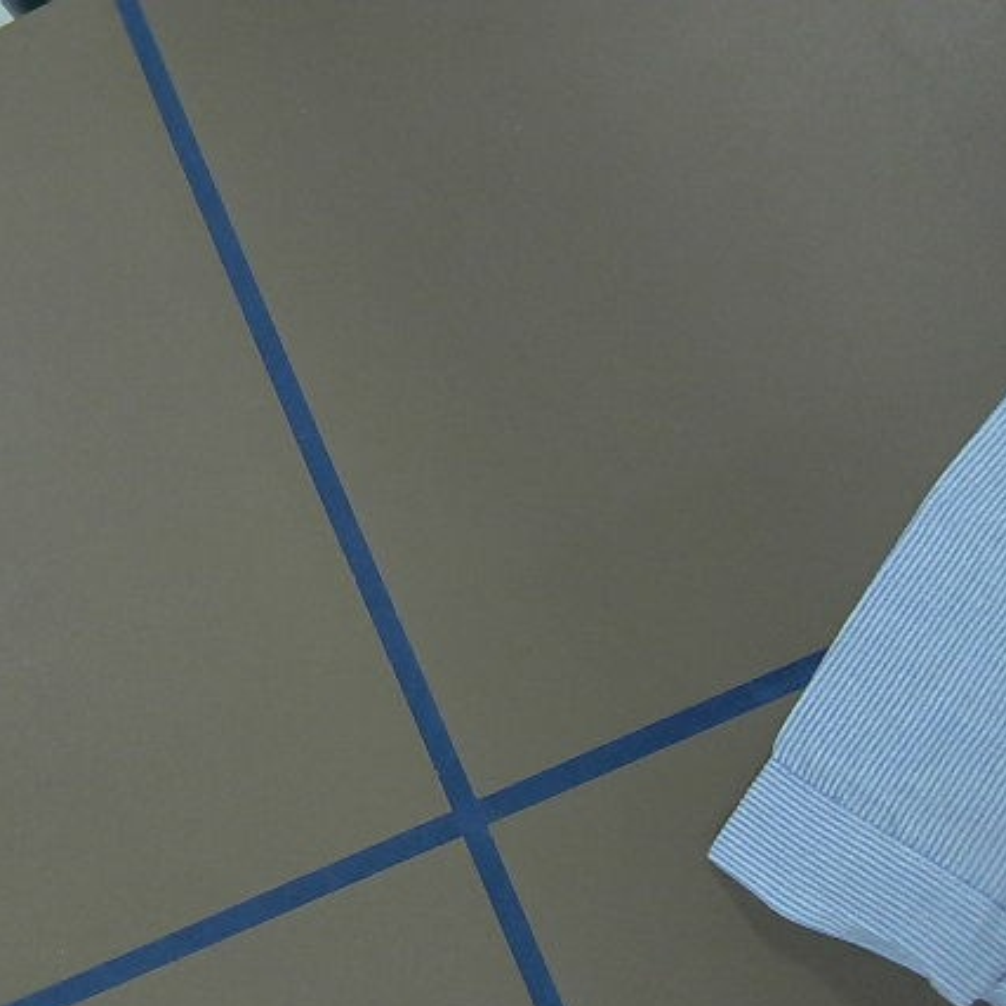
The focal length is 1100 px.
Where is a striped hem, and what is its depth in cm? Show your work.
Position in the image: (828, 870)
Opposite edges: (861, 942), (917, 853)
Apparent size = sqrt((917 - 861)^2 + (942 - 853)^2) = 105 px
Actual size: about 3.6 cm
Distance from the camera = focal length * actual size / apparent size = 1100 * 3.6 / 105 = 37.7 cm
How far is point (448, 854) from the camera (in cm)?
41.4
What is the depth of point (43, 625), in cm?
44.9
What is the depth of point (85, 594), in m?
0.449
